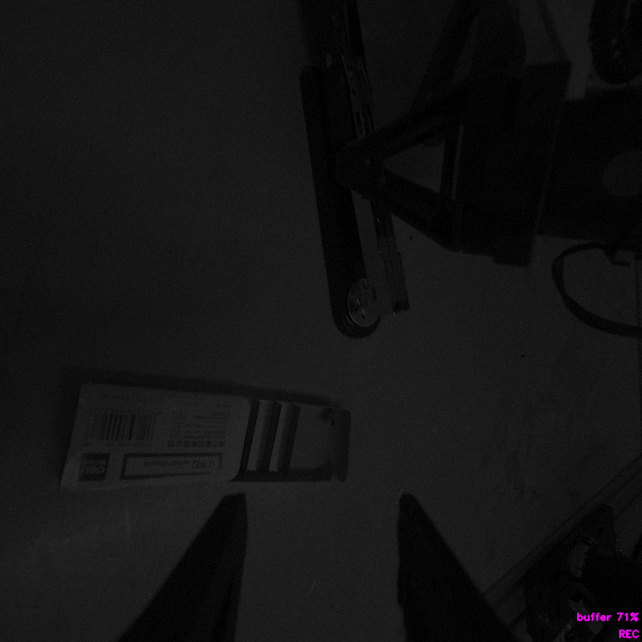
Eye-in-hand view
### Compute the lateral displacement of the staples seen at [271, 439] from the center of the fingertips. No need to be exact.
1 in left

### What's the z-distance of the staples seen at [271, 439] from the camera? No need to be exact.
about 8 in

